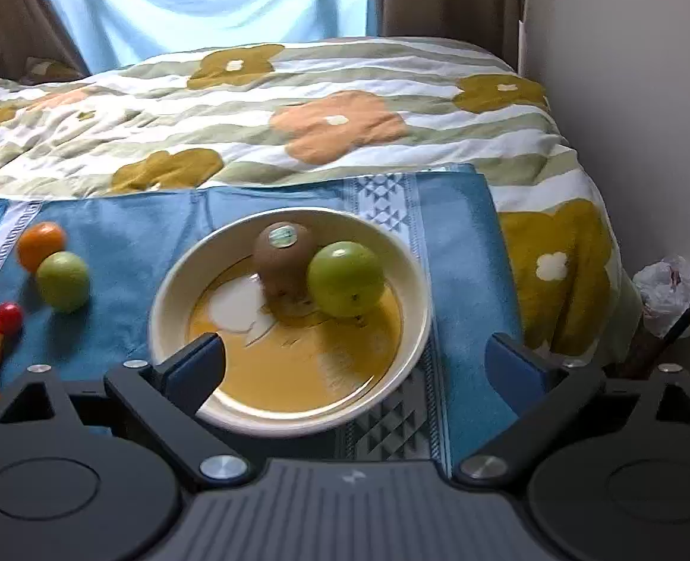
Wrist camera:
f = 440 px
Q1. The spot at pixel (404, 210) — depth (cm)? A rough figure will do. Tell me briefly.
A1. About 41 centimetres.

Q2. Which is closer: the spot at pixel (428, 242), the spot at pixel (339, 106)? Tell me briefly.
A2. The spot at pixel (428, 242) is nearer the lens.

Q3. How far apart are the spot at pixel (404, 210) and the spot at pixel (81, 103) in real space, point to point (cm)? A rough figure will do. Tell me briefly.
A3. Roughly 114 centimetres in a straight line.

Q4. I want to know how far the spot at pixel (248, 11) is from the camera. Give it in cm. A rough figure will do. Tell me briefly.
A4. It's 139 centimetres away.

